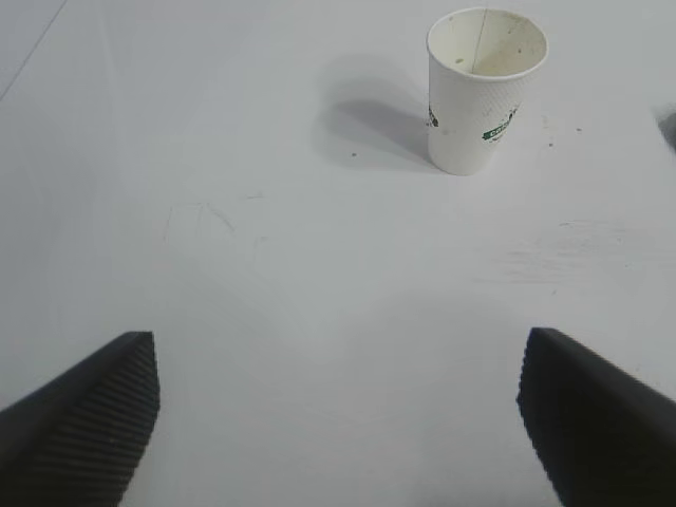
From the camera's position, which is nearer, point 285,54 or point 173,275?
point 173,275

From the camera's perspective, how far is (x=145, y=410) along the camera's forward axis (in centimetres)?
11.7

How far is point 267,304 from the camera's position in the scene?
1.378 feet

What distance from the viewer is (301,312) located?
0.42 m

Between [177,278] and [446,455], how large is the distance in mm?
240

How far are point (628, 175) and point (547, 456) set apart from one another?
0.45 m

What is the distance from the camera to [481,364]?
39.3 cm

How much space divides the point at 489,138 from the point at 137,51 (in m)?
0.39

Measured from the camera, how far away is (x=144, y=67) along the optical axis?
0.58 meters

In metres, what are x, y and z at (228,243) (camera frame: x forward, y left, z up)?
(0.453, 0.096, -0.004)

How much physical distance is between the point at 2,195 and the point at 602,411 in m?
0.52

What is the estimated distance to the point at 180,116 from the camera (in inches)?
21.21

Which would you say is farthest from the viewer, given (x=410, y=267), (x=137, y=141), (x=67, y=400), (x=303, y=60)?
(x=303, y=60)

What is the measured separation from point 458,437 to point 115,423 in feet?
0.99

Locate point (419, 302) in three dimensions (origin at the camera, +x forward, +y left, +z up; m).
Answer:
(0.421, -0.058, -0.049)

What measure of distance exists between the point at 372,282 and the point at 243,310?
0.10 metres

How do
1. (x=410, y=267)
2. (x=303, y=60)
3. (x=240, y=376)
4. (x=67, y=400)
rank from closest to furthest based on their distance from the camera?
(x=67, y=400), (x=240, y=376), (x=410, y=267), (x=303, y=60)

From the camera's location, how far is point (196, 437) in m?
0.36

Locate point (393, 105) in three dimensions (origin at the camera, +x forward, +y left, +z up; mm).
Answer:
(549, -49, 135)

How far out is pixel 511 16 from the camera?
43.9cm

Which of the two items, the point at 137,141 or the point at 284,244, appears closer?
the point at 284,244

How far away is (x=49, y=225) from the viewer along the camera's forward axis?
46.2cm
